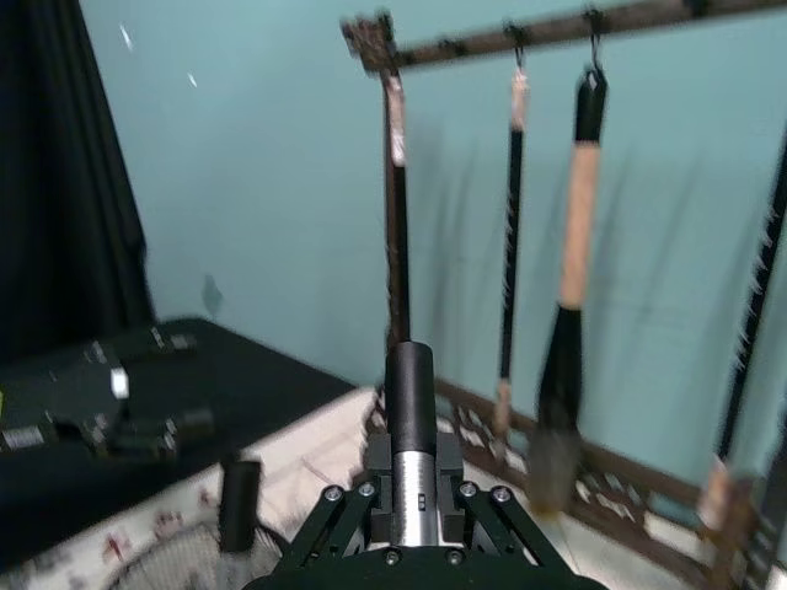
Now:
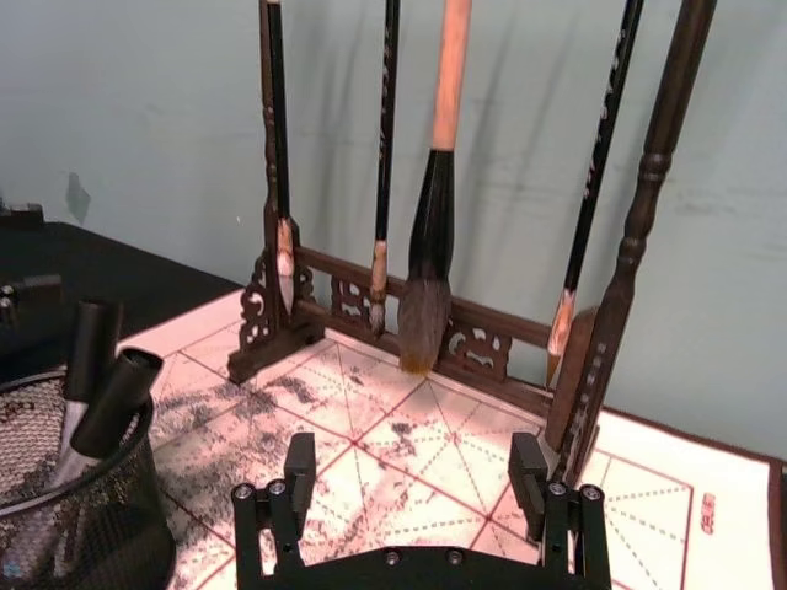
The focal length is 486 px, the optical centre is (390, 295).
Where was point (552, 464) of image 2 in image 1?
out of view
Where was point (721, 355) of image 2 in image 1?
out of view
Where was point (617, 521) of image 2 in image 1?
out of view
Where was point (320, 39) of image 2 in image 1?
[435, 168]
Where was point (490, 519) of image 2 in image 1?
out of view
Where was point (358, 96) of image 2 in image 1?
[472, 218]
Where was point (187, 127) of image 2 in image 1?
[310, 240]
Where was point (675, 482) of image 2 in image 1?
out of view
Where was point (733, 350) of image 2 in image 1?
out of view
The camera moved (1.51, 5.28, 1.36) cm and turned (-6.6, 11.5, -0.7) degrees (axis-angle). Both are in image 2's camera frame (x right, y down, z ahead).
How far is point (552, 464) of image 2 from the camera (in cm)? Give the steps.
Match in image 1: out of view, so can't triangulate
Estimated depth ≈ 32.2 cm
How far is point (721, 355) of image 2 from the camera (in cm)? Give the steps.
Match in image 1: out of view, so can't triangulate
Estimated depth ≈ 33.1 cm
